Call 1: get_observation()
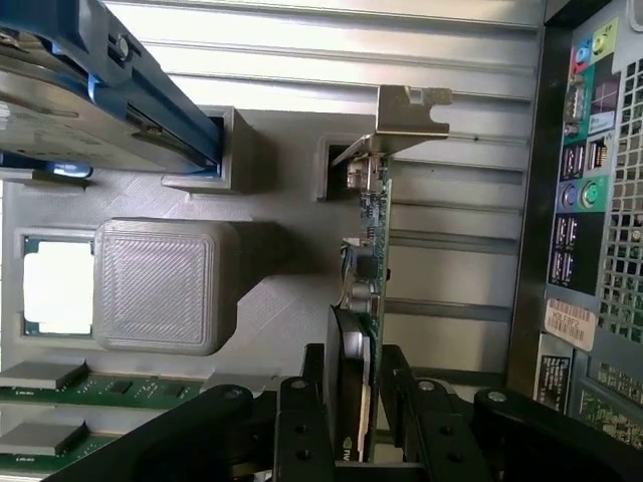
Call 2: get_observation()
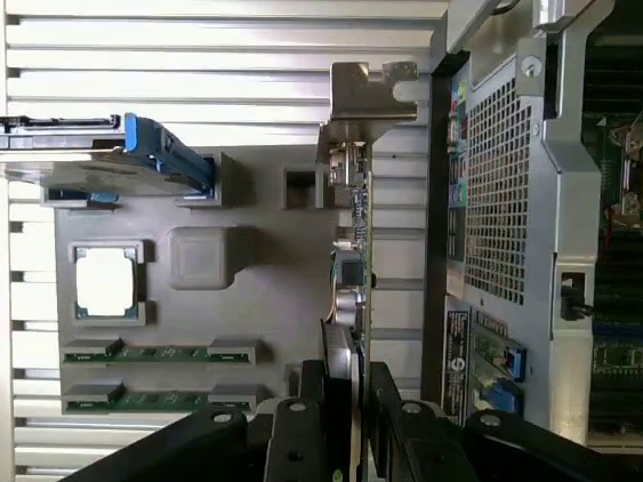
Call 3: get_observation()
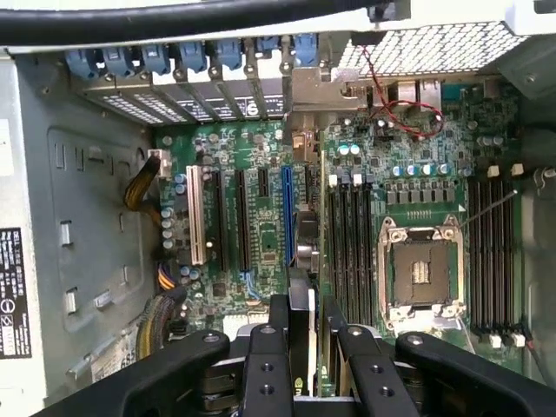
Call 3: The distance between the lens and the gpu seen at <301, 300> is 13.6 cm.
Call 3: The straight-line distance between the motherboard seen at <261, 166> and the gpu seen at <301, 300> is 18.9 cm.
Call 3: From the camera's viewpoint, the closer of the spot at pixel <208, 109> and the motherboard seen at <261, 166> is the spot at pixel <208, 109>.
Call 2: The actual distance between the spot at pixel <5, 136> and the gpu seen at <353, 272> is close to 16.4 cm.
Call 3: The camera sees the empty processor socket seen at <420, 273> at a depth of 30.5 cm.
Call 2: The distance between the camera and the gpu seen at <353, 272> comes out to 15.5 cm.
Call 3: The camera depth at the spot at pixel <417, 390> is 9.7 cm.
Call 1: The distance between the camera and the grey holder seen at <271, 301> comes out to 22.5 cm.
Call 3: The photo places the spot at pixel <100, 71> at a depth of 19.3 cm.
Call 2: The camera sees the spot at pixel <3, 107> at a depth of 35.0 cm.
